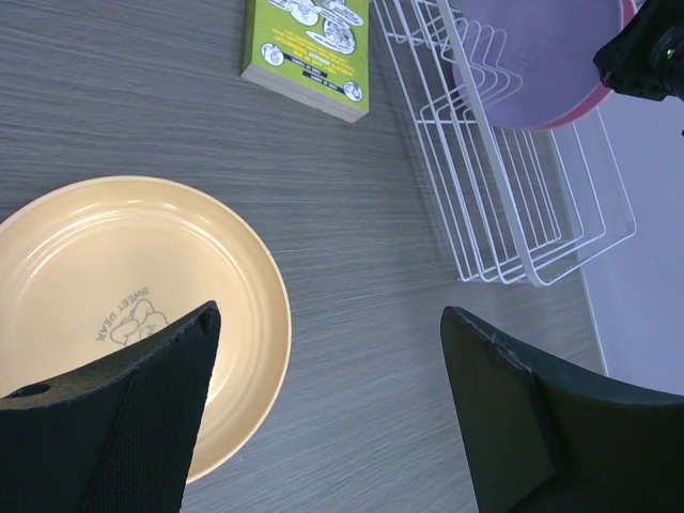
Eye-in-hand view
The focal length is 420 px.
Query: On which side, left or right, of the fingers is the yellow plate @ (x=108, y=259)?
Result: left
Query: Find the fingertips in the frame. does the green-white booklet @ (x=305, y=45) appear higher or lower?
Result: higher
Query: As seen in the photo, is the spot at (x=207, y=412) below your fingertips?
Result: yes
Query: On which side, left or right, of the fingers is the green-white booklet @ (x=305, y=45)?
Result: left
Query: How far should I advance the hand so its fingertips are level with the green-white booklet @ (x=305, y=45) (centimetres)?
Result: 33.6 centimetres
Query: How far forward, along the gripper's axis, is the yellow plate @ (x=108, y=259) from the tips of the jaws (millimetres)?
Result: 98 millimetres
